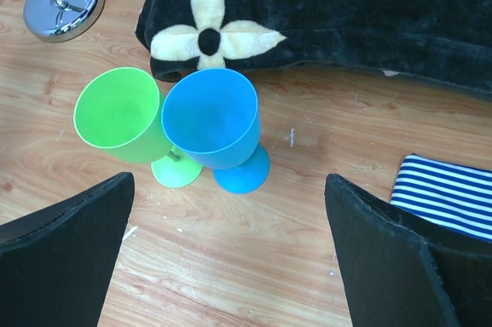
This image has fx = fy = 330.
(1) In an image editor, if I drag the gripper horizontally until it overlaps the green cup at pixel x=118, y=107, which direction, right or left, do I drag?
Solution: left
(2) If I put my fingers on the right side of the blue cup at pixel x=211, y=111, from the camera's view, are they between the blue cup at pixel x=211, y=111 and the green cup at pixel x=118, y=107?
Solution: no
(3) If the striped cloth at pixel x=472, y=201 were pushed sideways toward the image's nearest edge, would it go left or right?
Solution: right
